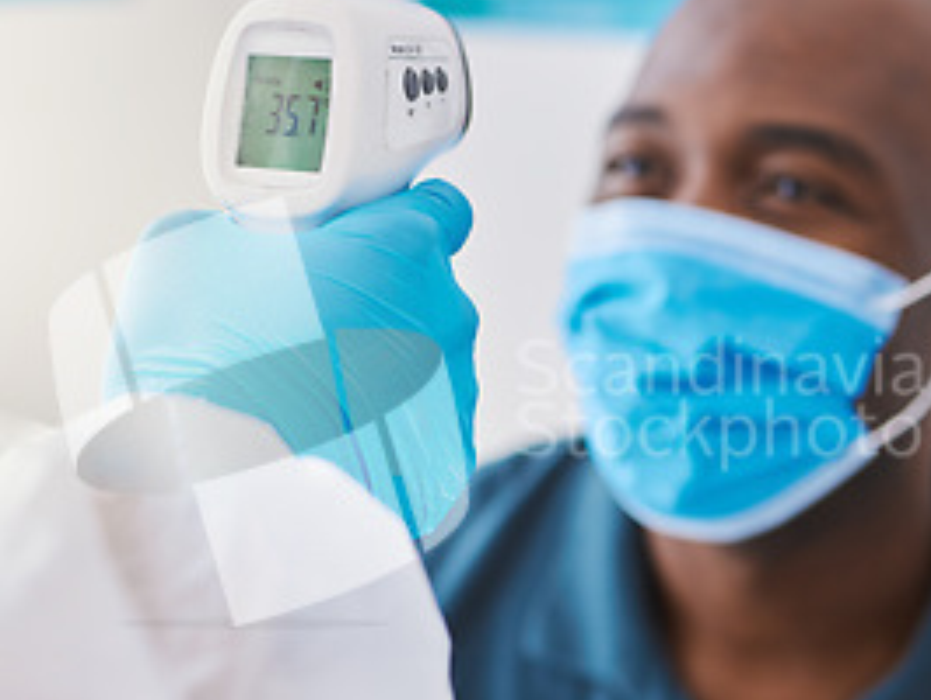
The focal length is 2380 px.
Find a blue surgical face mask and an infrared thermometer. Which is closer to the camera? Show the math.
Blue surgical face mask: at (729, 362), depth ≈ 93.0 cm
Infrared thermometer: at (330, 103), depth ≈ 59.7 cm
Comparison: 59.7 < 93.0
Answer: infrared thermometer
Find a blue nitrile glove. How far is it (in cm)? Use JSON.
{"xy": [320, 337], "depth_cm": 60.3}
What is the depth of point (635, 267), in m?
0.95
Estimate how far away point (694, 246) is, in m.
0.97
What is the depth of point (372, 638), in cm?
63.0
